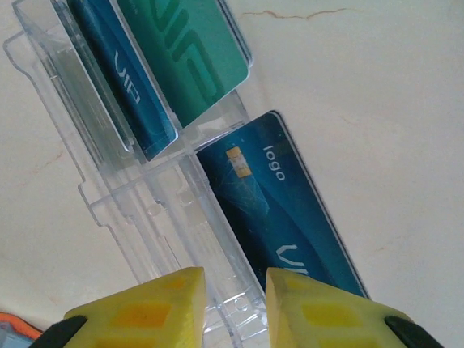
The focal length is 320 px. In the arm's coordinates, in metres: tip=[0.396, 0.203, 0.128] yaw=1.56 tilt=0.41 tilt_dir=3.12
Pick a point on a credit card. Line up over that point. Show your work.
Credit card: pixel (275, 212)
Going straight down, the gripper lands at: (235, 244)
Error right in the picture ≈ 0.015 m
Error up in the picture ≈ 0.017 m
Picture right, in the arm's axes = (cos(yaw), sin(yaw)) = (cos(1.56), sin(1.56)) = (0.011, 1.000)
Picture up, in the arm's axes = (-sin(yaw), cos(yaw)) = (-1.000, 0.011)
Move = error right * picture right + error up * picture up = 0.015 * (0.011, 1.000) + 0.017 * (-1.000, 0.011) = (-0.017, 0.015) m
New position = tip + move = (0.396, 0.203) + (-0.017, 0.015) = (0.379, 0.218) m
Distance to move = sqrt((-0.017)^2 + 0.015^2) = 0.023 m
Lined up already (within 0.02 m)? 0.023 >= 0.02, so no
